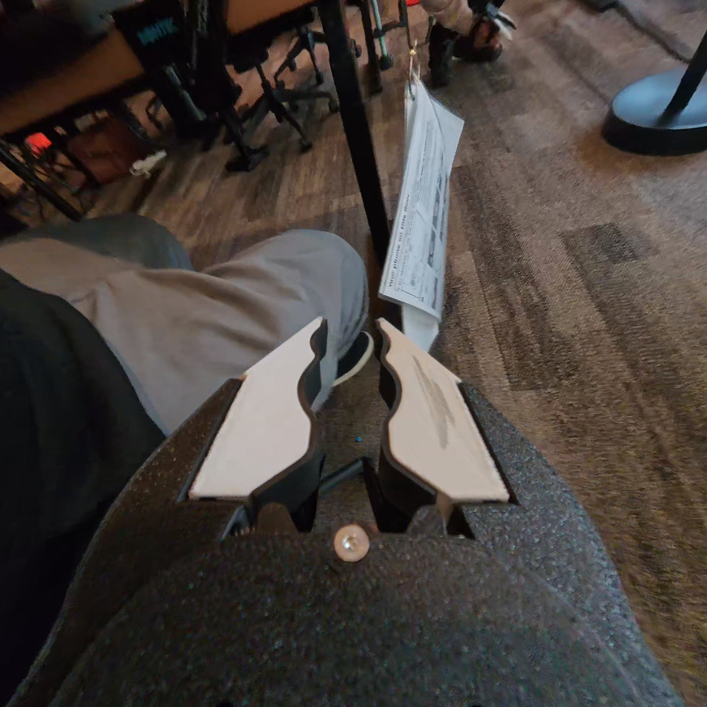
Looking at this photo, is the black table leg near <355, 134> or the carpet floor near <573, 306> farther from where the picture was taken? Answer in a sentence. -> The carpet floor is farther.
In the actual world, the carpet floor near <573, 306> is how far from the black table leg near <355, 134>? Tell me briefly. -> Close to 67.8 centimetres.
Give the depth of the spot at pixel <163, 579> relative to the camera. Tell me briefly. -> Roughly 4.7 centimetres.
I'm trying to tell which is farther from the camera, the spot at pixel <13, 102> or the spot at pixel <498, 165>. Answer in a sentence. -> I'd go with the spot at pixel <498, 165>.
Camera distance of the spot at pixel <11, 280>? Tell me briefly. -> About 18.9 centimetres.
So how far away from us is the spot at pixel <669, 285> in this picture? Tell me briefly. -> Approximately 73.1 centimetres.
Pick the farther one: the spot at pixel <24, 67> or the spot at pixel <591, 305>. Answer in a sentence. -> I'd go with the spot at pixel <591, 305>.
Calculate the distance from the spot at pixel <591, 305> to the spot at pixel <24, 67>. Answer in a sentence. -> The distance is about 103.1 centimetres.
